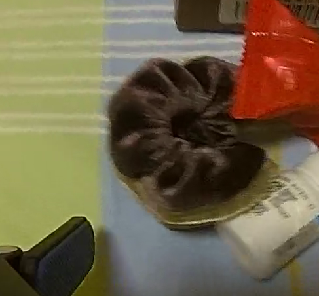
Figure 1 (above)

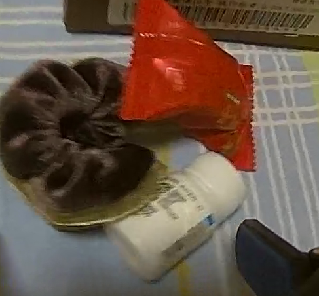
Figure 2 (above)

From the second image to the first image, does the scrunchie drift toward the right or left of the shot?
right
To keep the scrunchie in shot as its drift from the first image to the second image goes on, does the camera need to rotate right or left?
left
